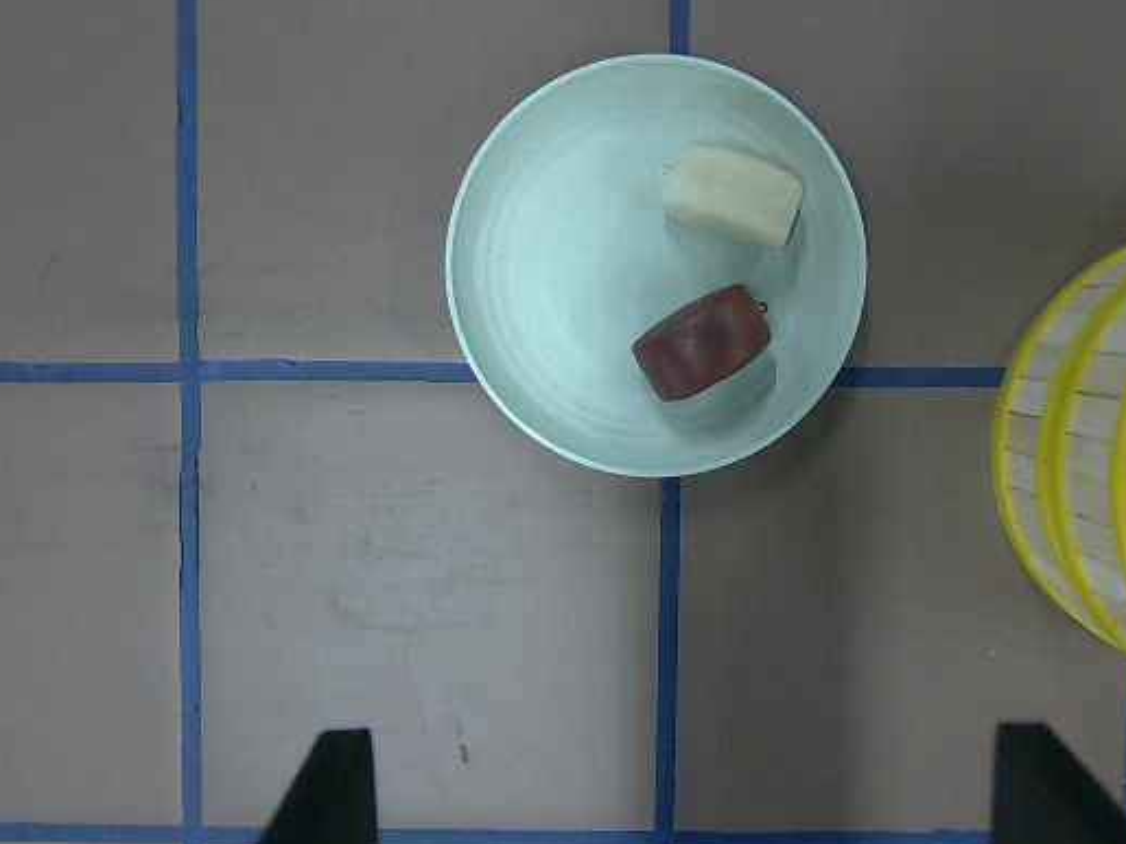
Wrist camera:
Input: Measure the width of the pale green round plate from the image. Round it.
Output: 20 cm
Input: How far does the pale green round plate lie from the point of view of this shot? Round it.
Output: 50 cm
